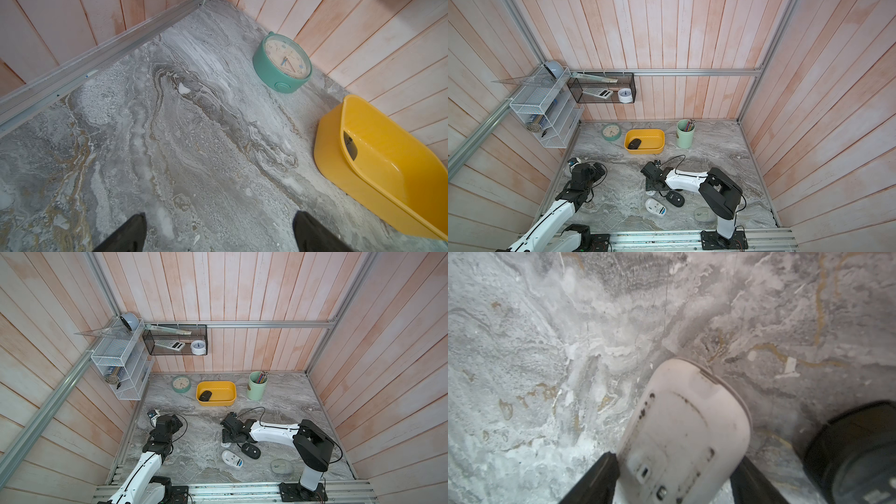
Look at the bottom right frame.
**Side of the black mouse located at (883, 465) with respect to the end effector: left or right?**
right

